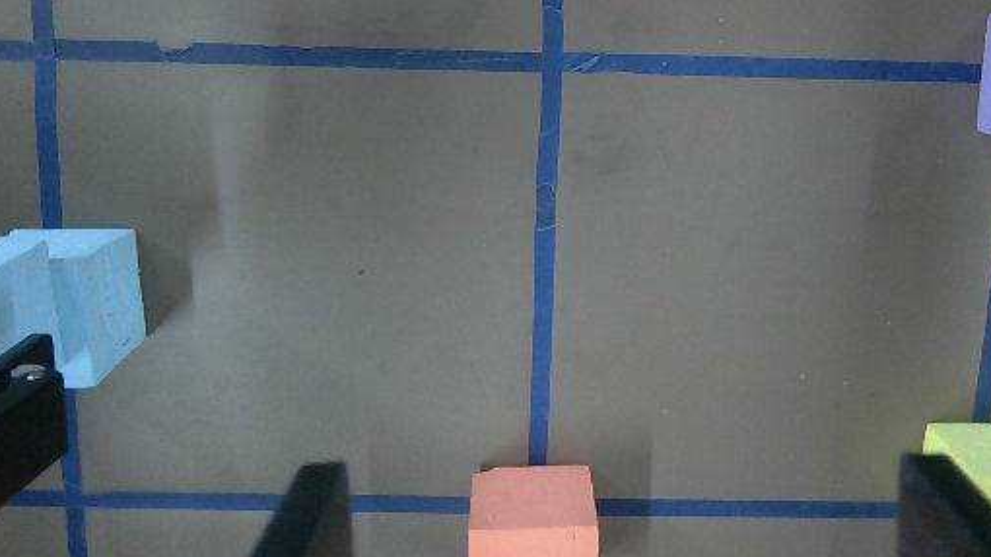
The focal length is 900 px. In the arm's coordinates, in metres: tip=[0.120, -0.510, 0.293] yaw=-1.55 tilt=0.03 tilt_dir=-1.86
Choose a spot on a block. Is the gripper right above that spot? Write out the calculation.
Block: pixel (533, 513)
Going straight down, the gripper lands at: (562, 198)
Error right in the image ≈ -0.018 m
Error up in the image ≈ -0.150 m
Image right, in the arm's axes = (cos(yaw), sin(yaw)) = (cos(-1.55), sin(-1.55)) = (0.021, -1.000)
Image up, in the arm's axes = (-sin(yaw), cos(yaw)) = (1.000, 0.021)
Move = error right × image right + error up × image up = -0.018 × (0.021, -1.000) + (-0.150) × (1.000, 0.021) = (-0.150, 0.015) m
Goal = tip + move = (0.120, -0.510) + (-0.150, 0.015) = (-0.030, -0.495) m
Length of the move = √((-0.150)² + 0.015²) = 0.151 m
Lined up (within 0.02 m)? 0.151 ≥ 0.02, so no
